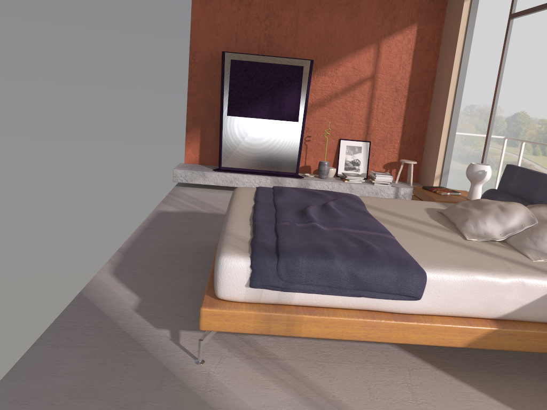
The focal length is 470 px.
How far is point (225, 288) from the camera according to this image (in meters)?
2.39

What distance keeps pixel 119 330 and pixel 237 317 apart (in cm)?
76

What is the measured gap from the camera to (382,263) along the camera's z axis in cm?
239

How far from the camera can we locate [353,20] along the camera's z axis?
6.53m

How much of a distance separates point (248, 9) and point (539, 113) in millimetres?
18272

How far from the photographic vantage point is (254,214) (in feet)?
10.1

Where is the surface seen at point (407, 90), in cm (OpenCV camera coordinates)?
(192, -164, 677)

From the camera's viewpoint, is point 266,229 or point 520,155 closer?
point 266,229

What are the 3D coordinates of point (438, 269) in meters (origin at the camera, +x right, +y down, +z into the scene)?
(0.85, 0.33, 2.44)

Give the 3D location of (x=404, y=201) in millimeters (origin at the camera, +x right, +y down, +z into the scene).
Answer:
(1120, -30, 4063)

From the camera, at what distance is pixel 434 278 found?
242 cm

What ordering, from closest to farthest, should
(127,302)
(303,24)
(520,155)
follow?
(127,302) < (520,155) < (303,24)

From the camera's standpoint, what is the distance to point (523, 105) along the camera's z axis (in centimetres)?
2069

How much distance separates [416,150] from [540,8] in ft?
8.86

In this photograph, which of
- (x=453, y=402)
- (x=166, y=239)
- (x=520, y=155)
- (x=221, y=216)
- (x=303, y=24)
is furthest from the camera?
(x=303, y=24)

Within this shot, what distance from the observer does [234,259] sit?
2372 millimetres

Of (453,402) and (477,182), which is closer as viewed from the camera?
(453,402)

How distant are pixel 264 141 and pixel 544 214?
3963 millimetres

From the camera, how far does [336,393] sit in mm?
2268

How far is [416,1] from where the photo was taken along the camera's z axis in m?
6.50

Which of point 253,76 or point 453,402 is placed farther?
point 253,76

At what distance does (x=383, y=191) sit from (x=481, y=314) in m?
4.13

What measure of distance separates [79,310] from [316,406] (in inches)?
61.1
